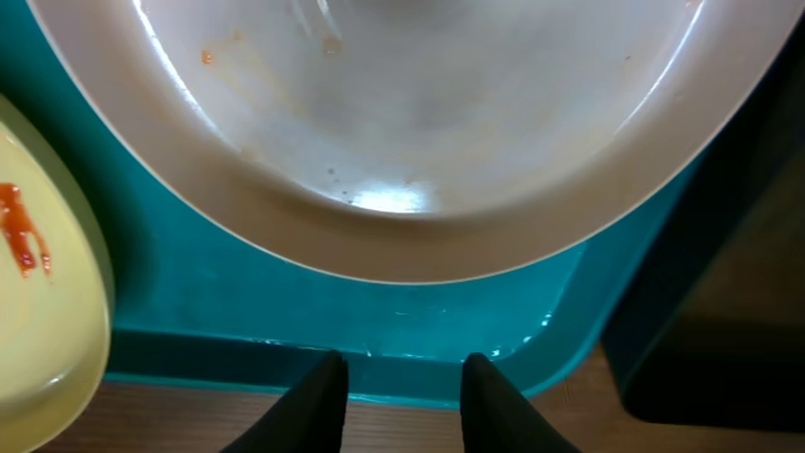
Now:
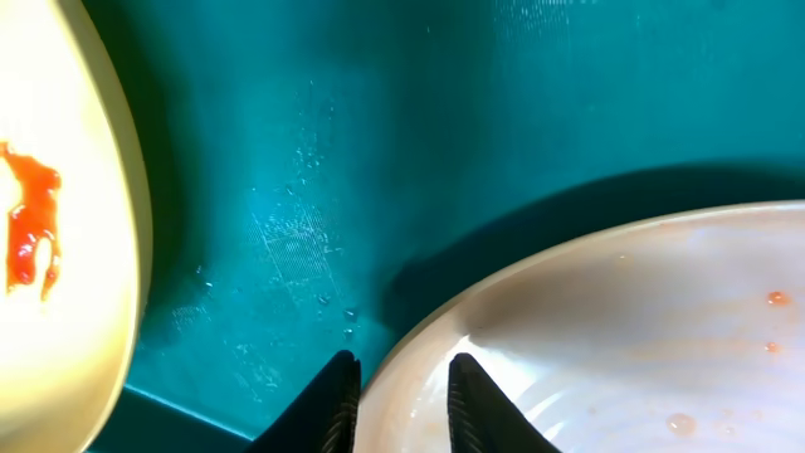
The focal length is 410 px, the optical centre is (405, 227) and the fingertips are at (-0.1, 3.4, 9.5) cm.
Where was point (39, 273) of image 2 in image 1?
[36, 258]
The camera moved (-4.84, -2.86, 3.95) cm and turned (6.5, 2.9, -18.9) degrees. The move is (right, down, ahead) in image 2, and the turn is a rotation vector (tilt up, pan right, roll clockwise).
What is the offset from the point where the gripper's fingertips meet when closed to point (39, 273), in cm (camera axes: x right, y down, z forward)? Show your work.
Same point in image 1: (36, 258)
Lens distortion: small
Corrected for the turn = (36, 258) rotated by (-6.5, -2.9, 18.9) degrees = (0, 176)
Shift in y = 176 - 273 = -97 px
Pixels from centre = 176 - 227 = -51 px
Depth = (focal length · move down - pixels from centre · move ahead) / shift = (410 · (-2.86) - (-51) · 3.95) / (-97) = (-1172.6 - (-201.45)) / (-97) = -971.15 / (-97) = 10.0 cm
Right of the camera ≈ -9.1 cm
Down from the camera ≈ 1.1 cm
From the fingertips = (right, down, depth) - fingertips = (-9.1, 1.1, 10.0) - (-0.1, 3.4, 9.5) = (-9.0, -2.3, 0.5) cm
If I closed now, would that point be between the fingertips? no
